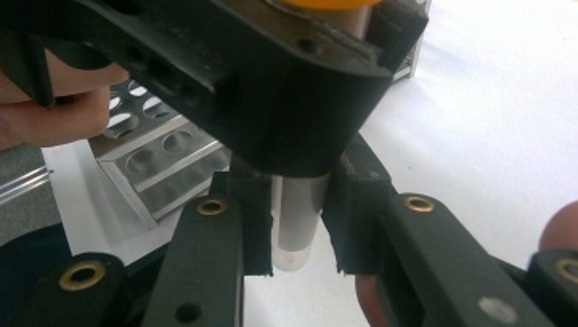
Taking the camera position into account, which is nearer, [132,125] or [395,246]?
[395,246]

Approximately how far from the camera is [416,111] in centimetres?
27.3

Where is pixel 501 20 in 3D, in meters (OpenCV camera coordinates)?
(0.207, -0.140, 0.348)

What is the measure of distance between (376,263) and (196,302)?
0.156 ft

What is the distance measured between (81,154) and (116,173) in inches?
4.75

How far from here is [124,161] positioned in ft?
0.628

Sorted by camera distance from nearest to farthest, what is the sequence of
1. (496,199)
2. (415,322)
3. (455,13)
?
(415,322), (496,199), (455,13)

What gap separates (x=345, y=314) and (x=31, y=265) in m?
0.234

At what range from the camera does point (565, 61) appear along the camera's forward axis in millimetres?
299

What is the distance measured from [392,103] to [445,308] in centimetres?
24.5

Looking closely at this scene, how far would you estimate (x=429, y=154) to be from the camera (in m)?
0.245

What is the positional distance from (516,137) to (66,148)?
13.49 inches

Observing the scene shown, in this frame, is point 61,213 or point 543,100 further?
point 543,100

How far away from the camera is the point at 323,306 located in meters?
0.184

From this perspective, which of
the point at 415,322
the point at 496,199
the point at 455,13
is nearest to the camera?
the point at 415,322

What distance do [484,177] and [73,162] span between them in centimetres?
29.8

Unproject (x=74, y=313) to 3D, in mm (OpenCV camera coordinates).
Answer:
(-31, 22, 50)

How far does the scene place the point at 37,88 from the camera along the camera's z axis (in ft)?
0.290

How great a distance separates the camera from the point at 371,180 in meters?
0.077

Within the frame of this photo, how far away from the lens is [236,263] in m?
0.058

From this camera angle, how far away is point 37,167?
118.6 centimetres

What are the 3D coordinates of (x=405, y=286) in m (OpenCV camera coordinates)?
(0.022, 0.024, 0.069)

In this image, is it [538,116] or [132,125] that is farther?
[538,116]
